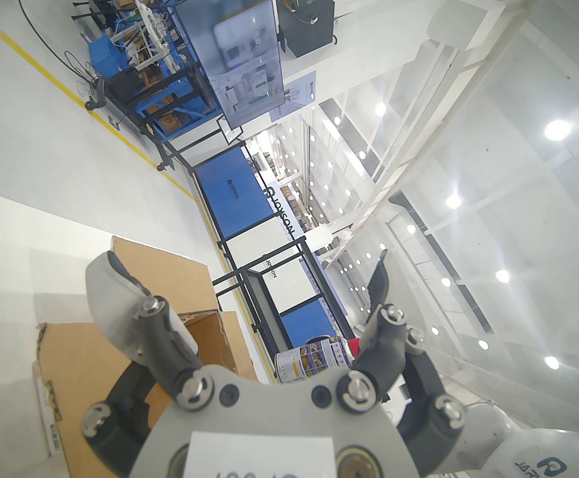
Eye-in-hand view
Q1. Is it the spot at (346,176) or the spot at (503,127) that's closer to the camera?
A1. the spot at (503,127)

Q2. does the camera sit more than 300 centimetres from the spot at (353,265)
(Y/N)
A2. Y

Q3. Estimate how far from the lens the spot at (432,164) is. I need it in cm. Spell it out.
A3. four hundred seventy-seven centimetres

Q4. Is the spot at (253,191) out past 280 centimetres from the camera? (Y/N)
A4. Y

Q5. What is the distance between the camera and the spot at (326,144) in cm? Spell it out.
A5. five hundred twenty-two centimetres

Q6. How far off is the spot at (181,85) from whoever took this picture in cm? Spell it out.
A6. two hundred forty-nine centimetres

